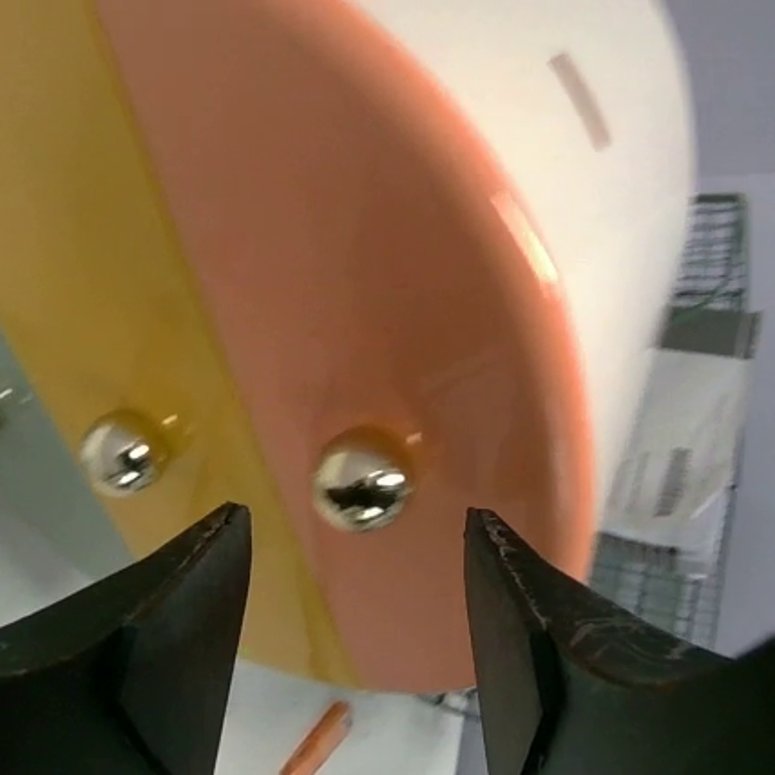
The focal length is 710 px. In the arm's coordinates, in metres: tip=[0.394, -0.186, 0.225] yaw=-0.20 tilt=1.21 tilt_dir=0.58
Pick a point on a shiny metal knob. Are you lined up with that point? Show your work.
Shiny metal knob: pixel (361, 482)
Spot straight below the gripper: (328, 517)
Error right in the picture ≈ 0.005 m
Error up in the picture ≈ 0.007 m
Picture right, in the arm's axes = (cos(yaw), sin(yaw)) = (cos(-0.20), sin(-0.20)) = (0.980, -0.199)
Picture up, in the arm's axes = (-sin(yaw), cos(yaw)) = (0.199, 0.980)
Move = error right * picture right + error up * picture up = 0.005 * (0.980, -0.199) + 0.007 * (0.199, 0.980) = (0.006, 0.006) m
Target = tip + move = (0.394, -0.186) + (0.006, 0.006) = (0.400, -0.180) m
Length of the move = sqrt(0.006^2 + 0.006^2) = 0.008 m
Lined up (within 0.02 m)? 0.008 < 0.02, so yes
